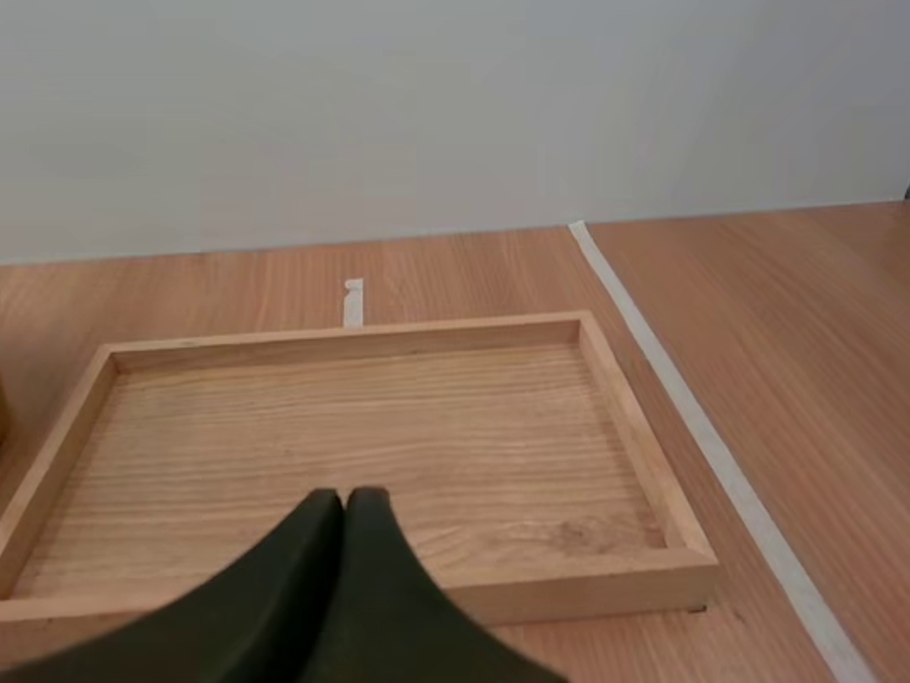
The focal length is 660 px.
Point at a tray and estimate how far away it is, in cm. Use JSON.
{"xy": [334, 455], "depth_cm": 29.1}
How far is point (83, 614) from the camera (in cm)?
21.6
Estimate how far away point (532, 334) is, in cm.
34.6
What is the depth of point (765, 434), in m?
0.300
